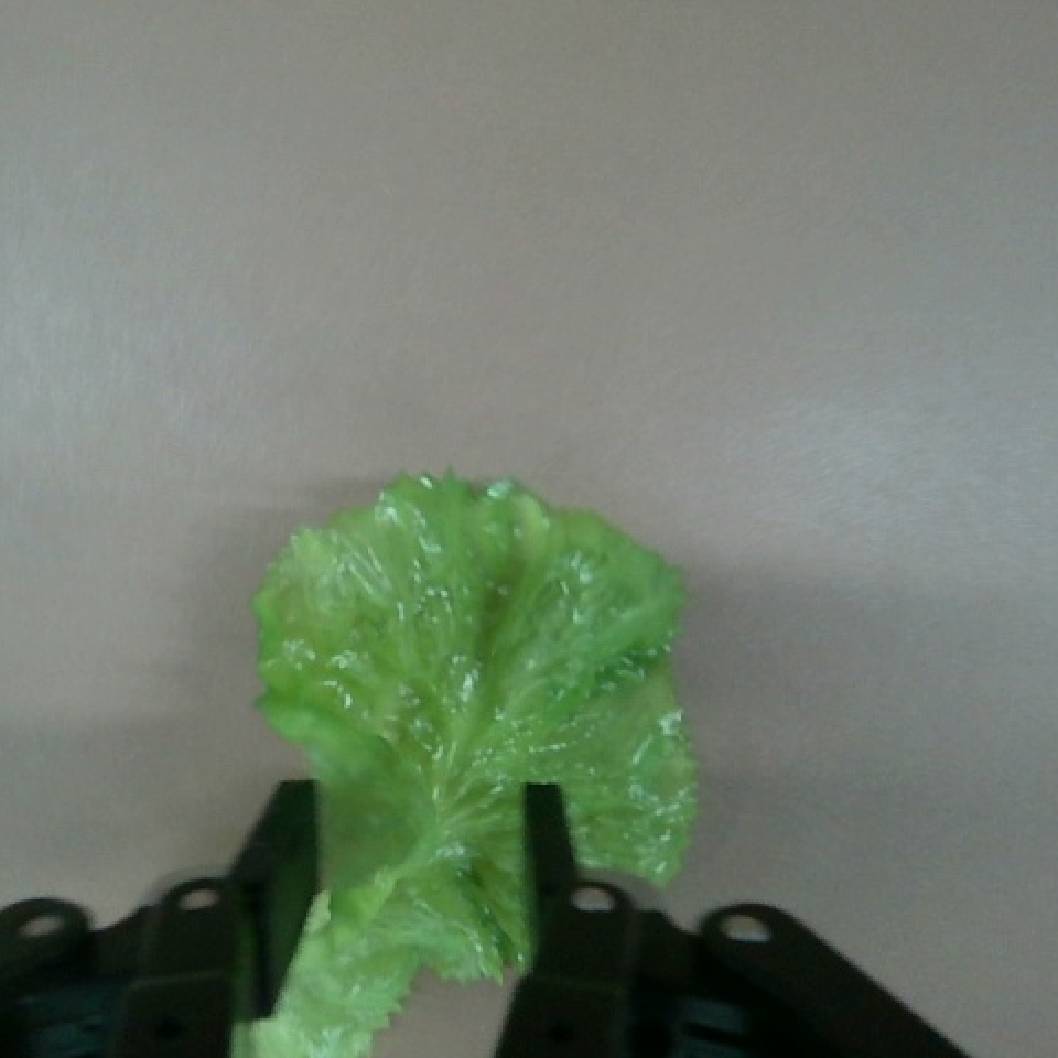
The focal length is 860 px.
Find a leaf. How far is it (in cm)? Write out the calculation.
Position in the image: (486, 642)
Endpoints: (309, 764), (695, 774)
Span in pixels = sqrt((695 - 309)**2 + (774 - 764)**2) = 386 px
Real span ~ 9.1 cm
Distance from the camera = focal length * real span / span in pixels = 860 * 9.1 / 386 = 20.3 cm
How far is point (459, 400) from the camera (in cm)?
21.5
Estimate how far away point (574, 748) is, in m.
0.20
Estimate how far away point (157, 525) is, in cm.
20.8
